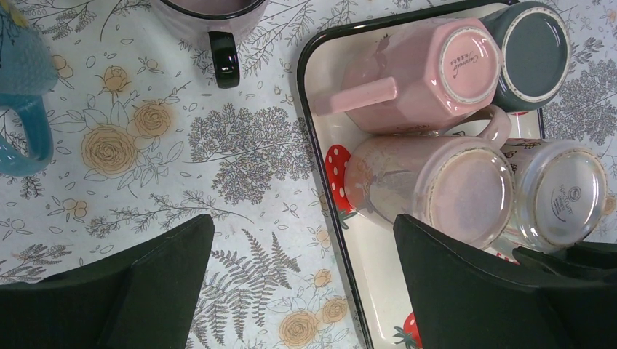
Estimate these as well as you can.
Is less or more of the mauve mug near (420, 79) found on the photo's left half than on its right half? Answer: Less
To approach the mauve mug near (420, 79) from the side facing the handle near (221, 38), do I come in from the right or left, in the camera view? Answer: Left
